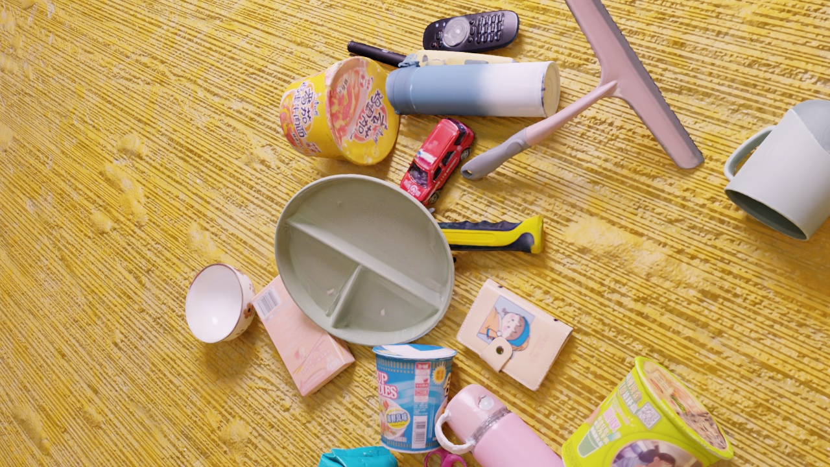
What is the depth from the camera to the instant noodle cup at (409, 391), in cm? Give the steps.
Edge pixels: (414, 343), (414, 453)
Actual size across the view: about 12.6 cm
Apparent size = 453 - 343 = 110 px
Focal length: about 600 px
Distance = focal length * actual size / apparent size = 600 * 12.6 / 110 = 68.7 cm
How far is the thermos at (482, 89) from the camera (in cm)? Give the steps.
Edge pixels: (384, 89), (560, 89)
Actual size across the view: about 21.7 cm
Apparent size = 560 - 384 = 176 px
Distance = focal length * actual size / apparent size = 600 * 21.7 / 176 = 74.0 cm
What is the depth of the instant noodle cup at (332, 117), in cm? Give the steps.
Edge pixels: (279, 116), (400, 117)
Actual size across the view: about 16.1 cm
Apparent size = sqrt((400 - 279)^2 + (117 - 116)^2) = 121 px
Distance = focal length * actual size / apparent size = 600 * 16.1 / 121 = 79.8 cm
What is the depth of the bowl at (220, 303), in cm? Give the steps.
Edge pixels: (218, 263), (218, 342)
Actual size across the view: about 11.6 cm
Apparent size = 342 - 263 = 79 px
Distance = focal length * actual size / apparent size = 600 * 11.6 / 79 = 88.1 cm
